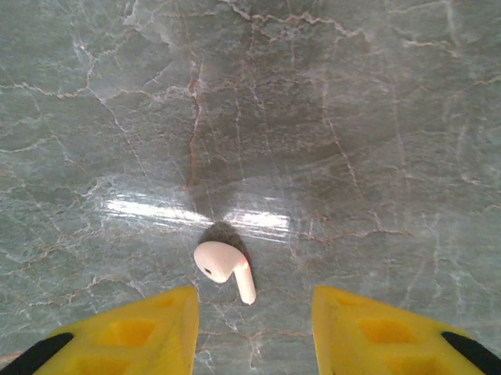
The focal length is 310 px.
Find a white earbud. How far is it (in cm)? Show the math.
Position in the image: (218, 259)
Endpoints: (219, 283), (241, 252)
Apparent size = √((241 - 219)² + (283 - 252)²) = 38 px
True size ≈ 1.3 cm
Depth = focal length · true size / apparent size = 310 · 1.3 / 38 = 10.6 cm
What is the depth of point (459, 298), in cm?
12.5
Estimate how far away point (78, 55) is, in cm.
8.8
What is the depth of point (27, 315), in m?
0.140
